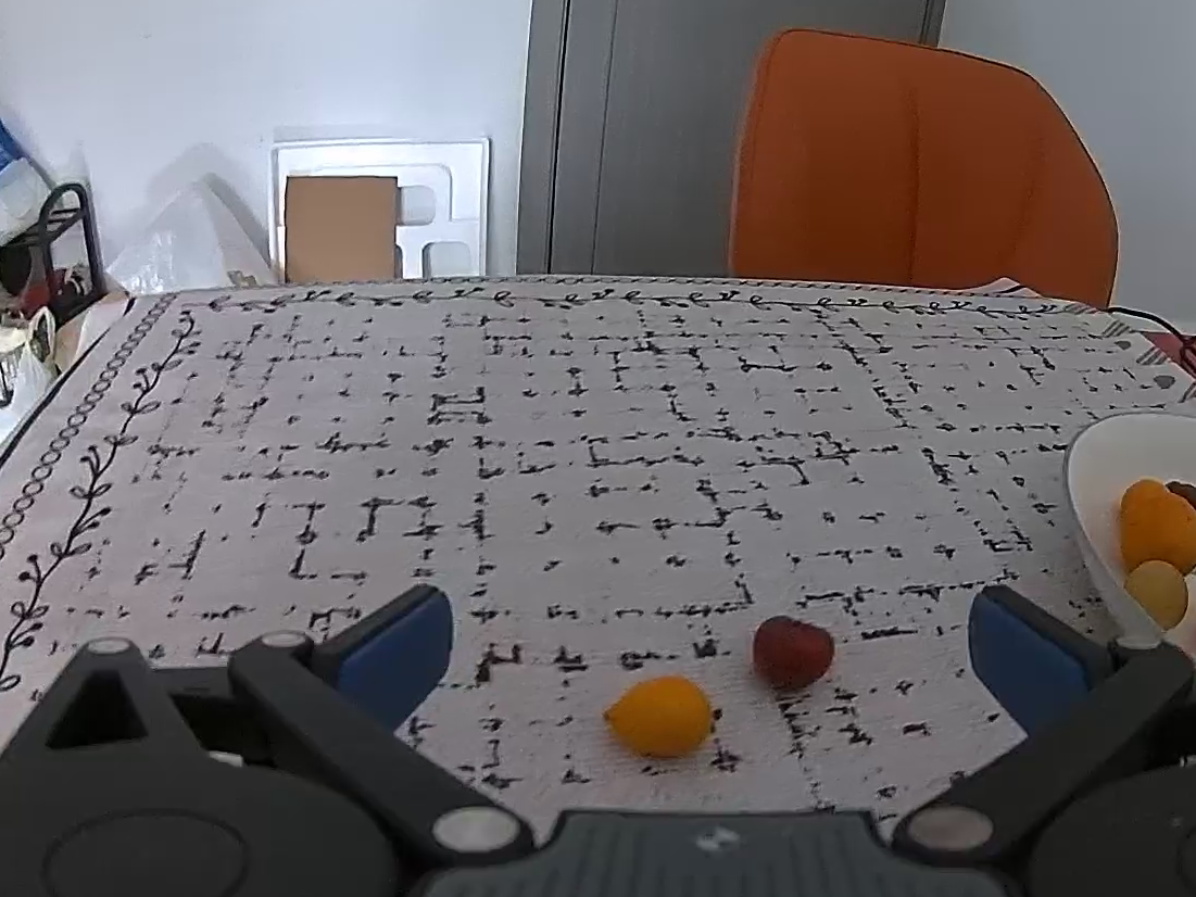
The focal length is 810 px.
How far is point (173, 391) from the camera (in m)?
0.336
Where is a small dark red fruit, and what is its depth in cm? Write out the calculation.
Pixel: (791, 652)
Edges: (760, 623), (817, 680)
Span in the image = √((817 - 760)² + (680 - 623)²) = 81 px
Real span ≈ 2.6 cm
Depth = focal length · real span / span in the image = 810 · 2.6 / 81 = 26.0 cm
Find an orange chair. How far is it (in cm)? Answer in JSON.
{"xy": [924, 166], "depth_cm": 82.9}
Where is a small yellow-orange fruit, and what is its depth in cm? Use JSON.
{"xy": [661, 717], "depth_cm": 21.5}
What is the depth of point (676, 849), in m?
0.057
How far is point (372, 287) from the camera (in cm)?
45.9
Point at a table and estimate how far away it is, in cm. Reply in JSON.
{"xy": [550, 438], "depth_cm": 34.7}
